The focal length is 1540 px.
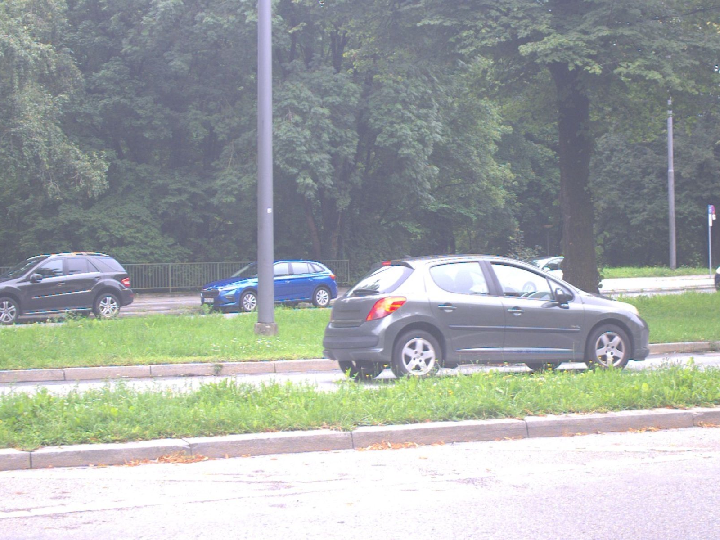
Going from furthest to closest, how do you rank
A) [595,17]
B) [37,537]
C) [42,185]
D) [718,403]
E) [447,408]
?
[42,185]
[595,17]
[718,403]
[447,408]
[37,537]

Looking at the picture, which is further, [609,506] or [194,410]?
[194,410]

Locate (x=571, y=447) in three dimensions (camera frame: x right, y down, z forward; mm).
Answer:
(1540, 1281, 11214)

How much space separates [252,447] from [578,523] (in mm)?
2987

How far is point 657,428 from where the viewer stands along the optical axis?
1190 centimetres

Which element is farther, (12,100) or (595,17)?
(12,100)

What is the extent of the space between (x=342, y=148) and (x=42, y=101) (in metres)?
10.1

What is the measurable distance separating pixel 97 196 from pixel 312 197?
11.4 m

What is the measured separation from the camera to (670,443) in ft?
37.5

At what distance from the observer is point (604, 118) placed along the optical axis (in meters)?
29.2

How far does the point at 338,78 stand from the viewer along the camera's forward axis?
50.3 m

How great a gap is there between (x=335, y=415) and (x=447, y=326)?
19.9 feet

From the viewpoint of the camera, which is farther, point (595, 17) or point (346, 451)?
point (595, 17)

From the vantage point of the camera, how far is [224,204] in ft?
187

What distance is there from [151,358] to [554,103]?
1290 centimetres

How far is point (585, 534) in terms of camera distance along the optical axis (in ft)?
26.4

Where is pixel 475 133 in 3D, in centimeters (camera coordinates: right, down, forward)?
(432, -506, 5764)

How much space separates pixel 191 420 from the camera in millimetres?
10996

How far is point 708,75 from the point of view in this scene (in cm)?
2984

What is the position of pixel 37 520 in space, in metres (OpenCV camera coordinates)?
(-1.76, 1.36, 8.43)

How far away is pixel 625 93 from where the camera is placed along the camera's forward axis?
3004cm

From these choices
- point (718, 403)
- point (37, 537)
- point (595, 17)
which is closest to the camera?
point (37, 537)

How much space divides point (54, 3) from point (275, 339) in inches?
1258
